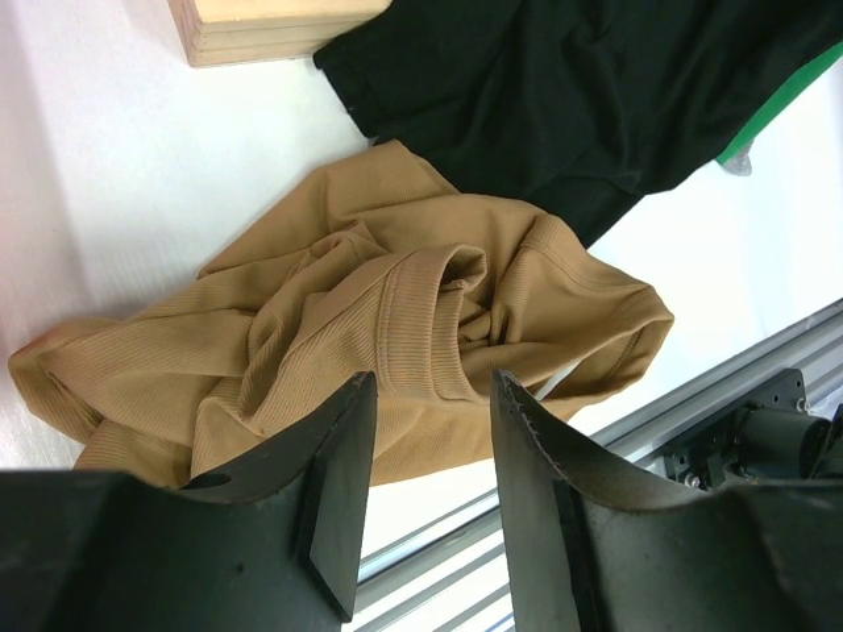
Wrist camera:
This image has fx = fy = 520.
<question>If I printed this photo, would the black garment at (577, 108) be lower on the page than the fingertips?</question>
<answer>no</answer>
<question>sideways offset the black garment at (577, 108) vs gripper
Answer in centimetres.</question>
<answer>9.0 cm to the right</answer>
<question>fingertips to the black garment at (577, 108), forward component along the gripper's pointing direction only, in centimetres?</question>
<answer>22.4 cm</answer>
